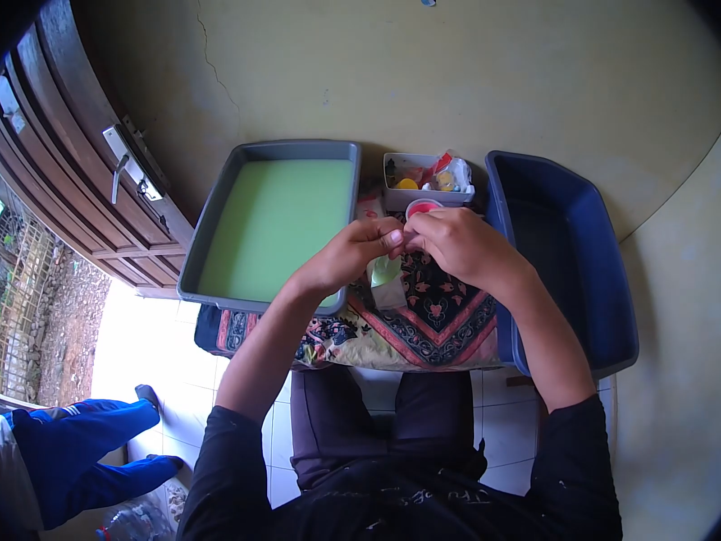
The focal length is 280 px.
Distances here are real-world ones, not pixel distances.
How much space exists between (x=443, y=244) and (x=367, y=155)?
1.469 feet

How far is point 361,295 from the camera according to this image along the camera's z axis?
53.3 cm

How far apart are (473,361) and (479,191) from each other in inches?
16.11

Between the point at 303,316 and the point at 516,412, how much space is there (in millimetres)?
1287

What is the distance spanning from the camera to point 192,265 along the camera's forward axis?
1.445 feet

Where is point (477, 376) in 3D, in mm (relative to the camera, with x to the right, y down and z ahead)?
(526, 472, 1098)

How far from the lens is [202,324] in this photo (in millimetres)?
504

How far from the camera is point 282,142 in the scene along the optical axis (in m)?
0.56

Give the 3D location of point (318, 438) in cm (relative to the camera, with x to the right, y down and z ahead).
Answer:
(-9.1, 35.7, 50.8)

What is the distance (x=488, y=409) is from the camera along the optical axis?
1038mm

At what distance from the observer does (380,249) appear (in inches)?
11.61

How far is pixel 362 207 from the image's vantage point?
0.61 meters

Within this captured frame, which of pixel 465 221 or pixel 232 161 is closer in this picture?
pixel 465 221

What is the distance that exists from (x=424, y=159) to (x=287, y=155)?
0.32 metres

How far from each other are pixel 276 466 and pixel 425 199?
3.682 feet

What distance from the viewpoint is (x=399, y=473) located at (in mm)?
341

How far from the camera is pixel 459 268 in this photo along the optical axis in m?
0.25

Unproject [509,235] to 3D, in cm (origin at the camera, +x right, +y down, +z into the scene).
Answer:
(26.9, -6.6, 44.6)

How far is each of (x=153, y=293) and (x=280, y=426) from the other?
0.94 meters

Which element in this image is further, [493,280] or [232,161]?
[232,161]
